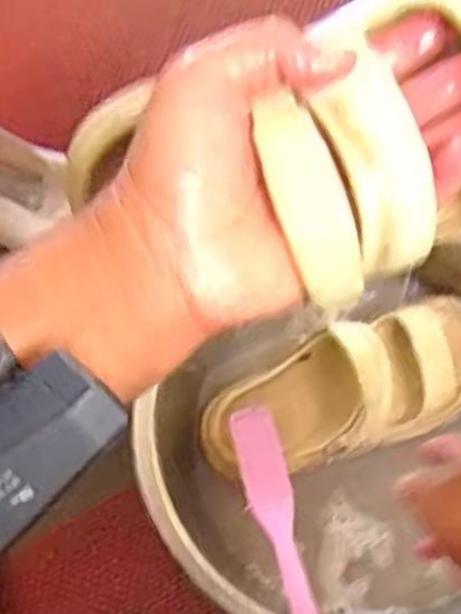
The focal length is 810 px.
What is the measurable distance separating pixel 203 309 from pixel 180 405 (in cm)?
45.3

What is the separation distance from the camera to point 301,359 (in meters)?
0.711

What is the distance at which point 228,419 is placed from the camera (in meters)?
0.689

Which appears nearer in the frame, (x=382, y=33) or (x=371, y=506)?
(x=382, y=33)

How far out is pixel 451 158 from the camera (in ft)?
1.070

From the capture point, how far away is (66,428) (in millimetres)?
238

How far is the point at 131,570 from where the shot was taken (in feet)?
2.276

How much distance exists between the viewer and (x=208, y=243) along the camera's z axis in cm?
30.3

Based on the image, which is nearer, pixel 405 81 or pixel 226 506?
pixel 405 81

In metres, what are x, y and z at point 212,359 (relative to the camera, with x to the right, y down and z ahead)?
(-0.017, 0.050, 0.769)

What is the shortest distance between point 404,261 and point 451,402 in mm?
393

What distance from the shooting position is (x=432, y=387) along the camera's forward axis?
2.245 feet

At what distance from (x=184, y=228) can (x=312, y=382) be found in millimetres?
437

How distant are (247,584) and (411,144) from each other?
0.452 meters

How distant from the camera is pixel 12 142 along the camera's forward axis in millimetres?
839

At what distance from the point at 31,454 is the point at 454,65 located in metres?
0.229

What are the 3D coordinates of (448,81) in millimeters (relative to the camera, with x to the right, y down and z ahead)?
(89, -91, 344)

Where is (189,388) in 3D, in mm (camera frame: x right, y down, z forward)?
(-36, 75, 741)

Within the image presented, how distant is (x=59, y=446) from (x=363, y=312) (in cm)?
55.7

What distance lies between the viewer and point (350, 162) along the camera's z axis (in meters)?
0.321
